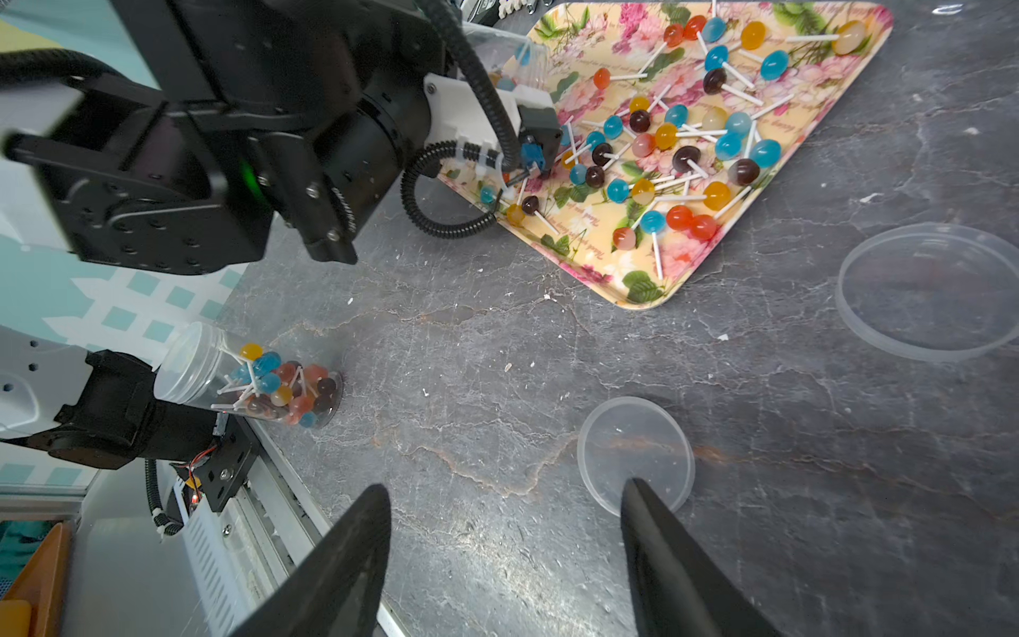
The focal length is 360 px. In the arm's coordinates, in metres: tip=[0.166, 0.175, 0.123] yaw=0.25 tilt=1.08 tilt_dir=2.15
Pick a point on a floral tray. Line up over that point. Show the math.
Floral tray: pixel (635, 293)
Where the gripper would land: (620, 523)
Gap right in the image ≈ 0.028 m
Gap up in the image ≈ 0.116 m
Image right, in the arm's axes = (cos(yaw), sin(yaw)) = (cos(0.25), sin(0.25)) = (0.969, 0.247)
Image up, in the arm's axes = (-sin(yaw), cos(yaw)) = (-0.247, 0.969)
Move = gap right * image right + gap up * image up = 0.028 * (0.969, 0.247) + 0.116 * (-0.247, 0.969) = (-0.002, 0.119) m
New position = tip + move = (0.166, 0.175) + (-0.002, 0.119) = (0.164, 0.294) m
Distance to move = sqrt((-0.002)^2 + 0.119^2) = 0.119 m
Already lined up (within 0.02 m)? 0.119 >= 0.02, so no
